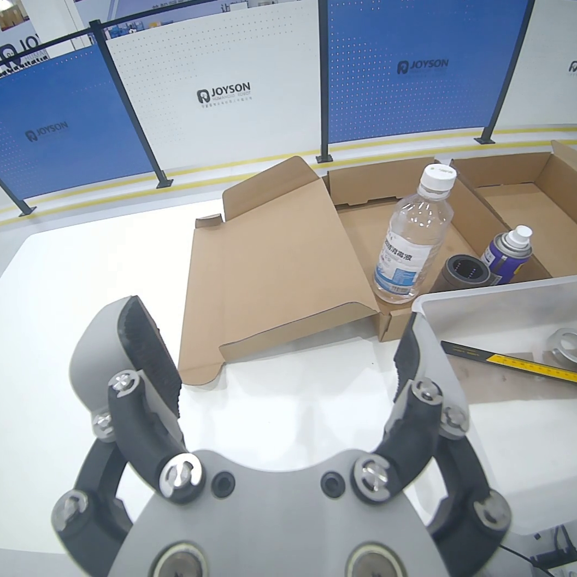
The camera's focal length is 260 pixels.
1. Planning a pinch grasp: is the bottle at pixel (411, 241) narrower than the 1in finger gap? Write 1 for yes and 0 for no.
0
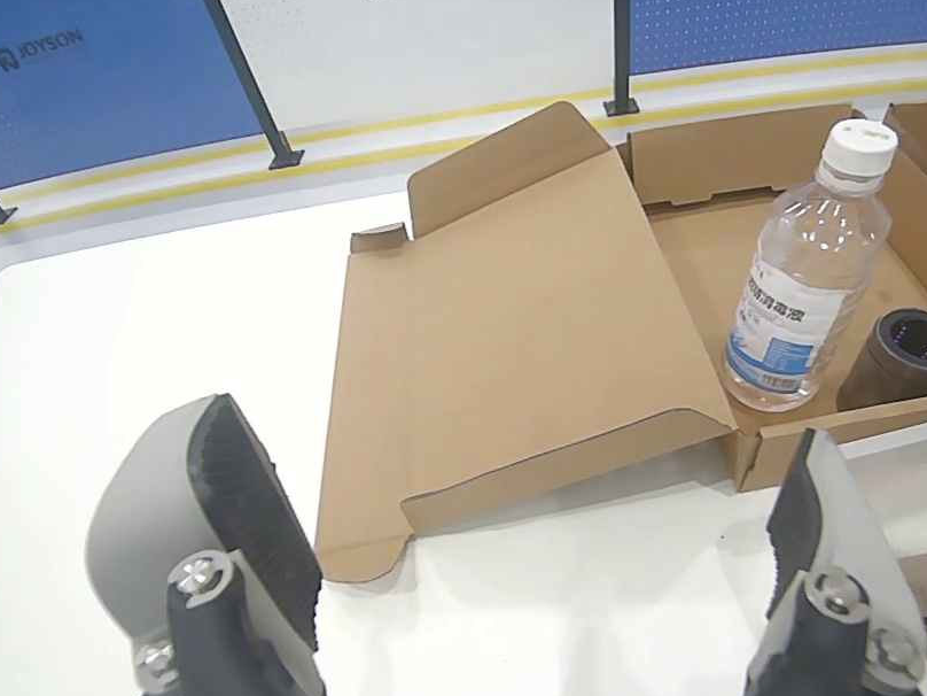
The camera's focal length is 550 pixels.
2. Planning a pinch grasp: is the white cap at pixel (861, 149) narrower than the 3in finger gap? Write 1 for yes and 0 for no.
1
